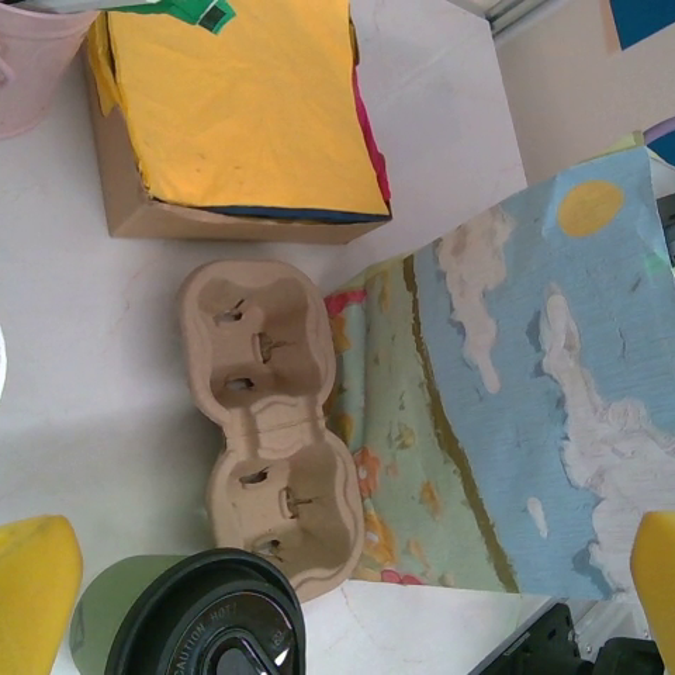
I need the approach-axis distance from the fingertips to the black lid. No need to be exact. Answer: ~3in
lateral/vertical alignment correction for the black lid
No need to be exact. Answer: Left: 2in, down: 5in
